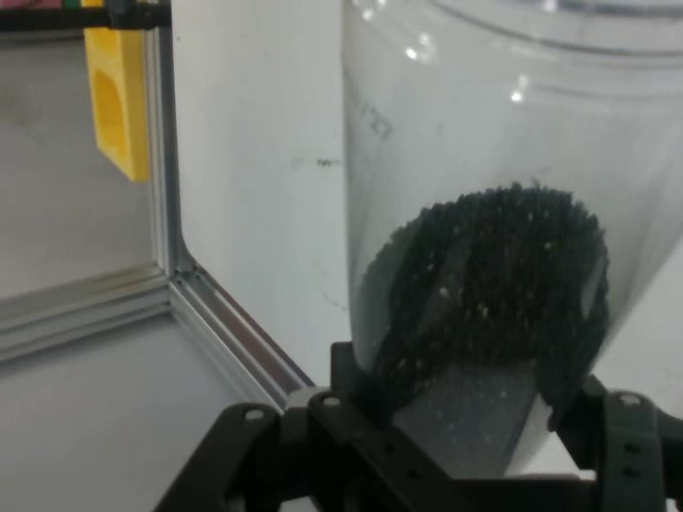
Question: From this vantage point, how far off is the spot at (x=27, y=210), in cm?
Answer: 111 cm

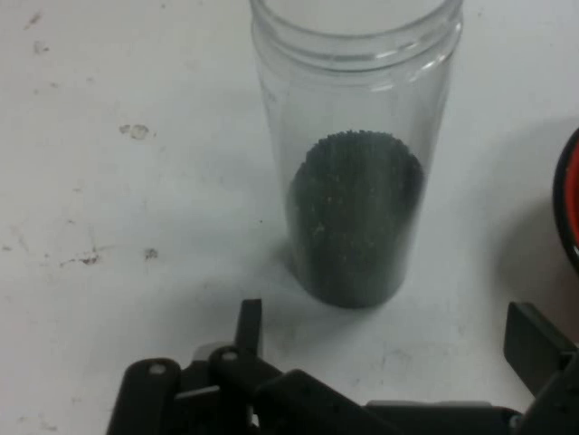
Question: From this vantage point, how far off is the jar at pixel (x=354, y=153), in cm?
Answer: 18 cm

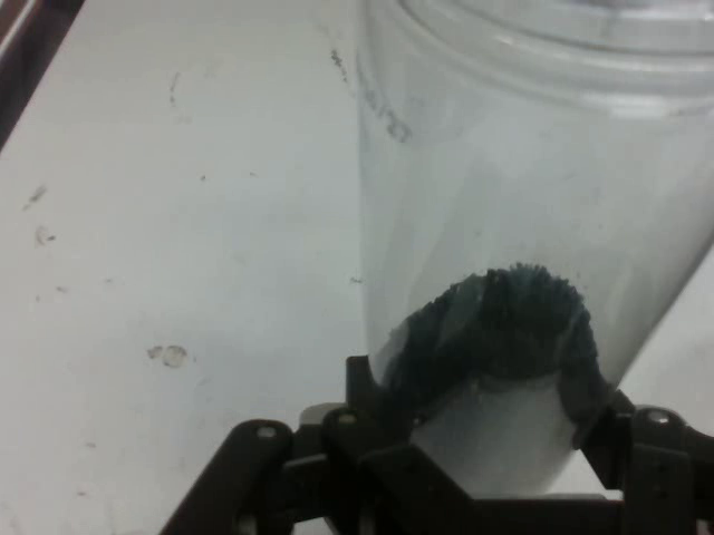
Question: From this vantage point, how far off is the spot at (x=113, y=123), in cm?
Answer: 46 cm

